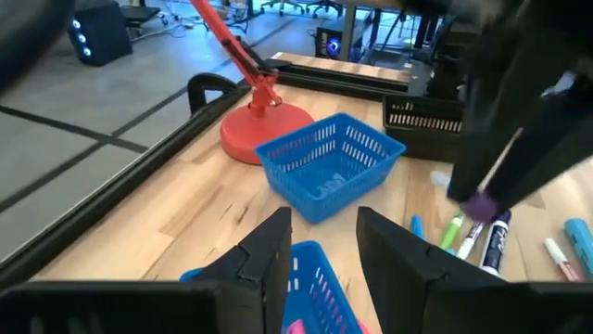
Find the offset of the light-blue-capped Expo marker at 577,231 from the fingertip point, expressed in the gripper frame. Answer in a sentence.
In the end effector's own frame, reaching the light-blue-capped Expo marker at 577,231 takes a move of 29.1cm to the right, 11.7cm down and 18.4cm forward.
From the wrist camera view, is the pink marker at 561,261 on the gripper's left side? (Y/N)
N
Are you pointing at the blue tray at 328,161 closely enough that the miss is under 5cm? (Y/N)
N
how far away is the blue tray at 328,161 from the camera in this shot
Answer in a sentence.
Looking through the camera, the blue tray at 328,161 is about 42.6cm away.
In this picture, how far from the camera is the pink marker at 561,261? Answer in a sentence.
The distance from the camera to the pink marker at 561,261 is 30.1cm.
